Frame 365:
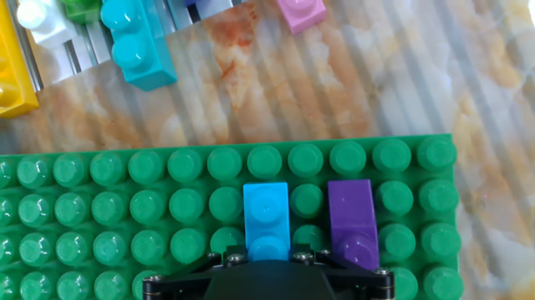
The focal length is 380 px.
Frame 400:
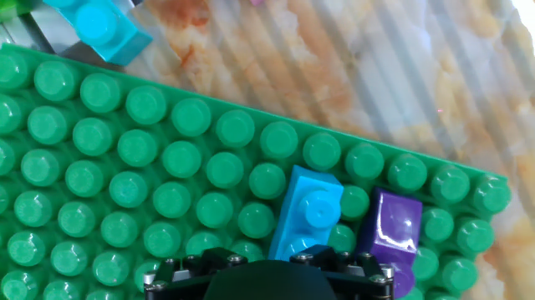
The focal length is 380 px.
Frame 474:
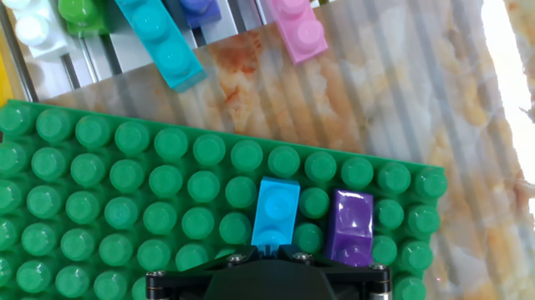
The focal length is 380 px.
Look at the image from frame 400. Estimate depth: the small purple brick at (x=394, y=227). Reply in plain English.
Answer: The small purple brick at (x=394, y=227) sits about 26.2cm away.
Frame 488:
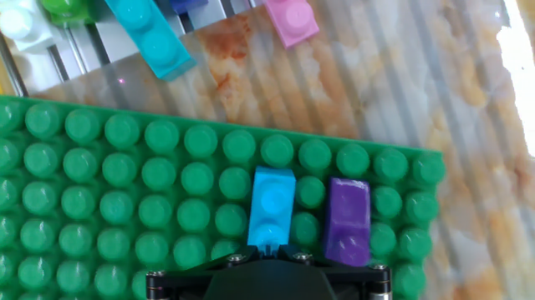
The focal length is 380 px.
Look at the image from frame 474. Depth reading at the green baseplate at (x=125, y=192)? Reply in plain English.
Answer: Roughly 31.6cm from the viewpoint.
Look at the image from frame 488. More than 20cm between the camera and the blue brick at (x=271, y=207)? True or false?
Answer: True
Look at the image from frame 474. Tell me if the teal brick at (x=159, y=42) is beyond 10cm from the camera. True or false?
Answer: True
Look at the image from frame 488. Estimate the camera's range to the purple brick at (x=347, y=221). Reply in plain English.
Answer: Its depth is about 29.9cm.
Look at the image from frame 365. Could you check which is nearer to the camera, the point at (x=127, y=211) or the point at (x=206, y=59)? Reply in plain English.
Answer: The point at (x=127, y=211) is nearer.
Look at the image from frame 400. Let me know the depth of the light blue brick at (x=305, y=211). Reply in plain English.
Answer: It's 23.6cm away.
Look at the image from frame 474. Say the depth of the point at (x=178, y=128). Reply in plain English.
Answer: It's about 32.8cm away.
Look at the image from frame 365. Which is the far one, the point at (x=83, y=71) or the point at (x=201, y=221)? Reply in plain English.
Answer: Probably the point at (x=83, y=71).
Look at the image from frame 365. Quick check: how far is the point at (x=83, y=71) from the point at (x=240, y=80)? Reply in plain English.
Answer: About 14.6cm apart.
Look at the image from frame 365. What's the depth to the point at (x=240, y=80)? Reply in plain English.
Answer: 33.4cm.
